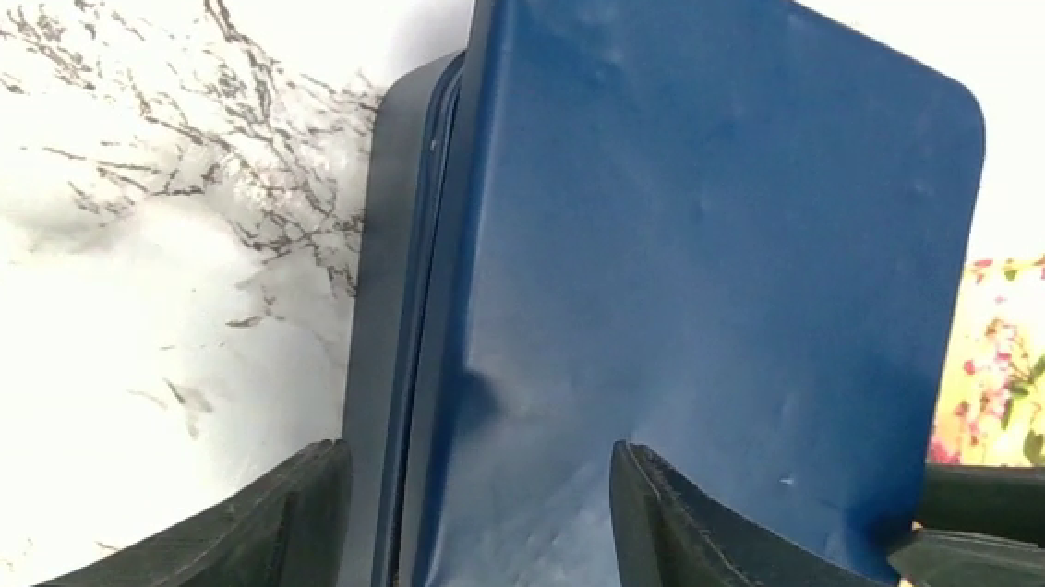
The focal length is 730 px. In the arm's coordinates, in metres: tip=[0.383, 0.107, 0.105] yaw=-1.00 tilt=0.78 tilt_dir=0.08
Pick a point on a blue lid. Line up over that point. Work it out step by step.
Blue lid: at (709, 192)
Going straight down, the gripper lands at: (459, 445)
Offset right in the picture ≈ 0.069 m
Offset up in the picture ≈ 0.056 m
Picture right, in the arm's axes = (cos(yaw), sin(yaw)) = (cos(-1.00), sin(-1.00)) = (0.540, -0.841)
Picture up, in the arm's axes = (-sin(yaw), cos(yaw)) = (0.841, 0.540)
Move = offset right × picture right + offset up × picture up = 0.069 × (0.540, -0.841) + 0.056 × (0.841, 0.540) = (0.084, -0.028) m
Target = tip + move = (0.383, 0.107) + (0.084, -0.028) = (0.467, 0.079) m
Distance to move = √(0.084² + (-0.028)²) = 0.089 m
Lined up already (within 0.02 m)? 0.089 ≥ 0.02, so no
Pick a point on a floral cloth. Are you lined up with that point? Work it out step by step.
Floral cloth: at (1016, 405)
Going straight down, the gripper lands at: (459, 445)
Offset right in the picture ≈ 0.338 m
Offset up in the picture ≈ -0.044 m (measured in the arm's xy plane; from this camera angle, the point appears above the landing spot)
Picture right, in the arm's axes = (cos(yaw), sin(yaw)) = (cos(-1.00), sin(-1.00)) = (0.540, -0.841)
Picture up, in the arm's axes = (-sin(yaw), cos(yaw)) = (0.841, 0.540)
Move = offset right × picture right + offset up × picture up = 0.338 × (0.540, -0.841) + (-0.044) × (0.841, 0.540) = (0.146, -0.308) m
Target = tip + move = (0.383, 0.107) + (0.146, -0.308) = (0.529, -0.201) m
Distance to move = √(0.146² + (-0.308)²) = 0.341 m
Lined up (within 0.02 m)? 0.341 ≥ 0.02, so no
